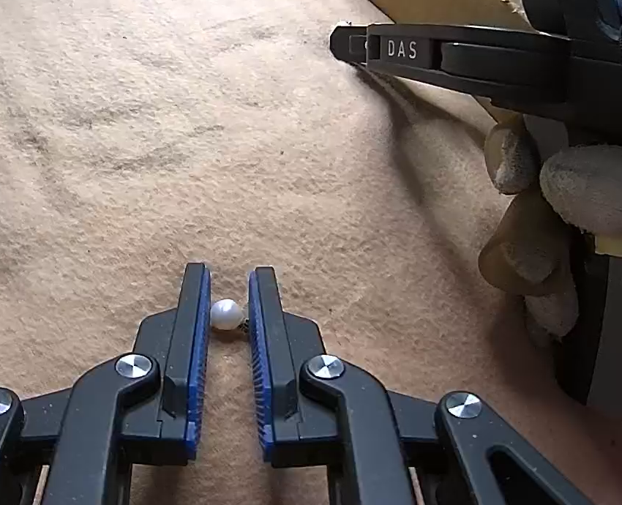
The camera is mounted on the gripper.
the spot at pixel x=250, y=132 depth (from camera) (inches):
6.6
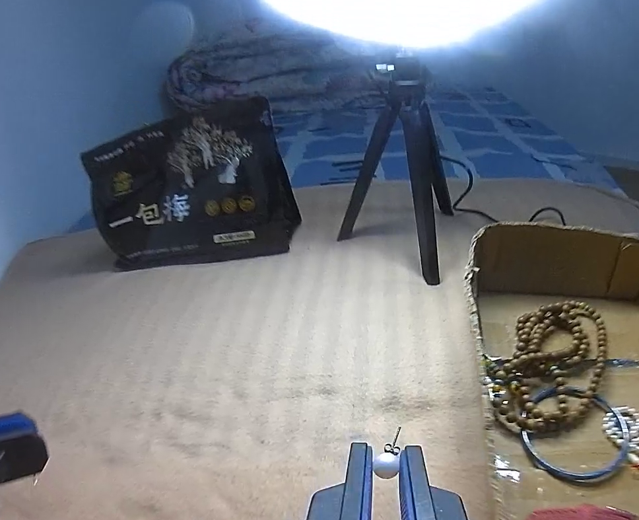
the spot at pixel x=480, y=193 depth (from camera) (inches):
19.1
